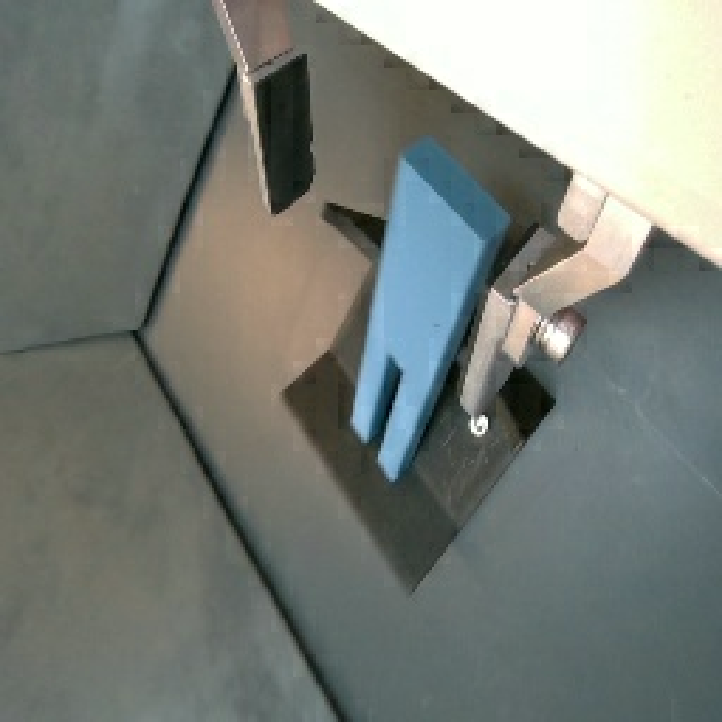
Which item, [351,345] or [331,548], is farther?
[331,548]

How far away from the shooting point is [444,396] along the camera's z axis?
25.4 cm

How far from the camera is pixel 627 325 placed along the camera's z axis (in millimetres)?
209

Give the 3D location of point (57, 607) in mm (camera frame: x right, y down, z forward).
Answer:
(-228, 143, 337)

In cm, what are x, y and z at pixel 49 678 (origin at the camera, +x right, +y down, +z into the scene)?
(-22.3, 17.5, 32.0)

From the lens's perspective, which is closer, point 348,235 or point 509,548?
point 348,235

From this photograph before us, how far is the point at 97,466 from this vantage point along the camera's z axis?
0.377m

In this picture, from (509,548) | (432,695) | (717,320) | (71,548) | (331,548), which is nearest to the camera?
(717,320)

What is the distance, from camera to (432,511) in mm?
258

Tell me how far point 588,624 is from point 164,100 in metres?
0.383

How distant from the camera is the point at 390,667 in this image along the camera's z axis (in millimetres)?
295

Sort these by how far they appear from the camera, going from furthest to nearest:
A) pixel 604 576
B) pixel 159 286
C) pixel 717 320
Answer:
pixel 159 286 → pixel 604 576 → pixel 717 320

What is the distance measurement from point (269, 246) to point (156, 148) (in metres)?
0.116

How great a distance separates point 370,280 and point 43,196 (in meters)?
0.286

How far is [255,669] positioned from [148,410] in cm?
19.3

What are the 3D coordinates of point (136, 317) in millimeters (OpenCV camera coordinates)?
(-203, -31, 412)

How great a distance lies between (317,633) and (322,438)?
0.428 feet

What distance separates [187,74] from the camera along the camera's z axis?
0.327m

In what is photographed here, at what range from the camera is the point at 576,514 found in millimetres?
227

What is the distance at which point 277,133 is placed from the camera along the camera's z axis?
150 millimetres

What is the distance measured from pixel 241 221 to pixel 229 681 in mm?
258

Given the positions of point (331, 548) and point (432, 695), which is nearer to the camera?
point (432, 695)

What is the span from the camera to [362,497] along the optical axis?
0.259m
